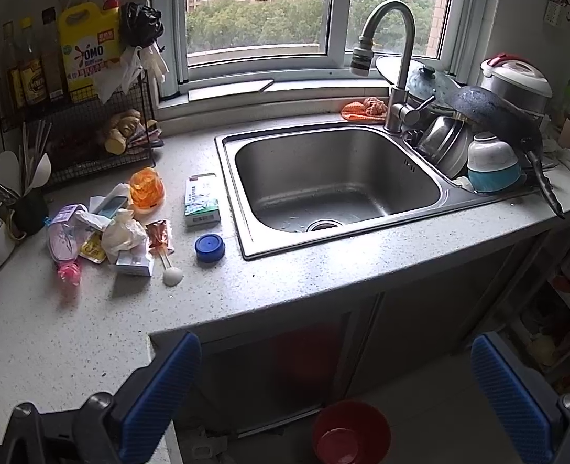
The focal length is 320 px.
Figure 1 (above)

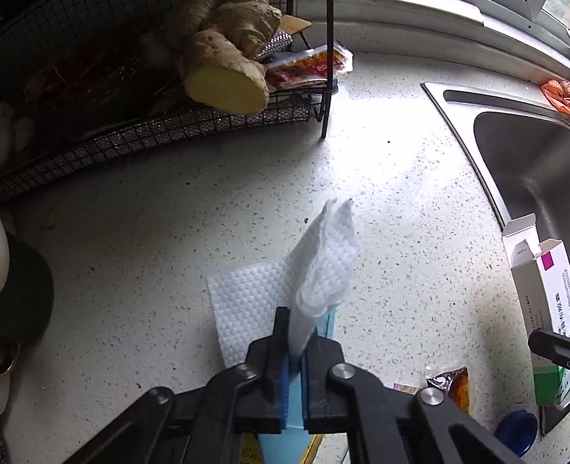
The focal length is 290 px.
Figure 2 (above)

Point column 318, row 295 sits 83 mm from the camera.
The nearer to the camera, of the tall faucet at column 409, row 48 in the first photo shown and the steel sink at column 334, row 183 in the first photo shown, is the tall faucet.
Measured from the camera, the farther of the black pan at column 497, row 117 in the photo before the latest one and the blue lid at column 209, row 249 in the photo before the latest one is the black pan.
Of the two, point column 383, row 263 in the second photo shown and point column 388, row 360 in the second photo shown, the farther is point column 383, row 263 in the second photo shown.
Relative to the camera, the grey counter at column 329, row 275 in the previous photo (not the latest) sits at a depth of 431 mm.
